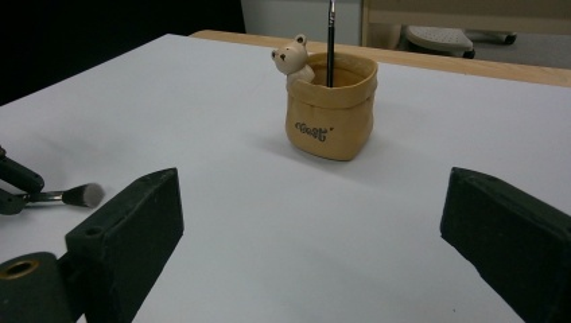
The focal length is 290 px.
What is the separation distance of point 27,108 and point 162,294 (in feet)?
1.465

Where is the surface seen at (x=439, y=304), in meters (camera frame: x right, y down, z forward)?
(0.090, 0.084, 0.170)

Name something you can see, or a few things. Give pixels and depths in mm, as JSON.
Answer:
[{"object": "thin brush", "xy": [330, 41], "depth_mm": 268}, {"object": "small bear", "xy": [290, 57], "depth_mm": 231}]

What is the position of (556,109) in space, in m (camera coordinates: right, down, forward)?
(0.273, -0.052, 0.291)

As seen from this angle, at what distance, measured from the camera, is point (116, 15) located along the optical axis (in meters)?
1.228

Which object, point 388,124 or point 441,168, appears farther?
point 388,124

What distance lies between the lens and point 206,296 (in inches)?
7.56

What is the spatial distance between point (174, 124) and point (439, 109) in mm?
309

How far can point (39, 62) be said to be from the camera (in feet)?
3.497

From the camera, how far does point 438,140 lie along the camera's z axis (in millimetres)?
279

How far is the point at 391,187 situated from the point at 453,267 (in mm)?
75

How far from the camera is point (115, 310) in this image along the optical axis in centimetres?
6.1

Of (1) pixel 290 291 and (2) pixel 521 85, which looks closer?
(1) pixel 290 291

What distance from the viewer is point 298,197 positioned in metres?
0.248

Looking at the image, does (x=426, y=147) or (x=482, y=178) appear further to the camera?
(x=426, y=147)

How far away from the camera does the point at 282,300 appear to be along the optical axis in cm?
18.4

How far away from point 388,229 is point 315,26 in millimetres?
1531

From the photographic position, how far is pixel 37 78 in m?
1.072
